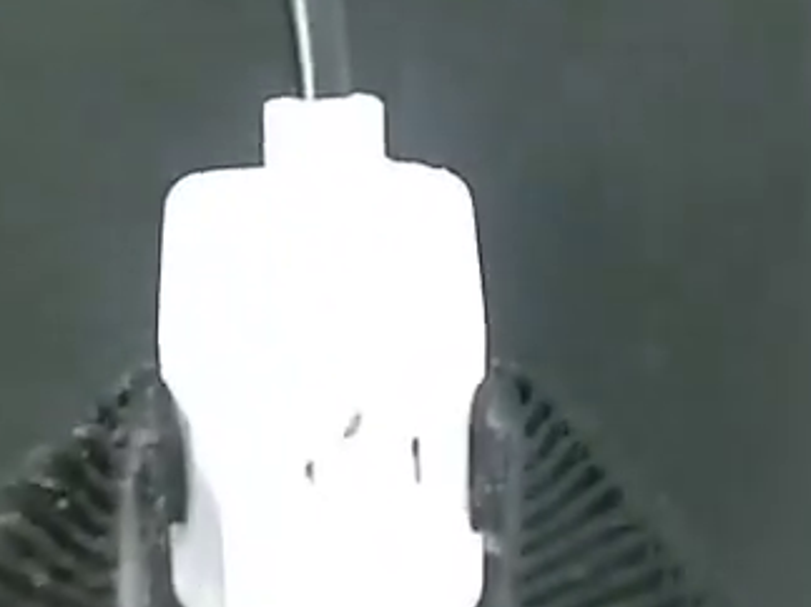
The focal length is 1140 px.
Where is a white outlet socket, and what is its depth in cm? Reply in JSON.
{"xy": [322, 302], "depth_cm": 12.2}
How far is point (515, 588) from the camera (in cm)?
9.7
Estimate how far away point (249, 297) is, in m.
0.12
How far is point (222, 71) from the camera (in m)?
0.22
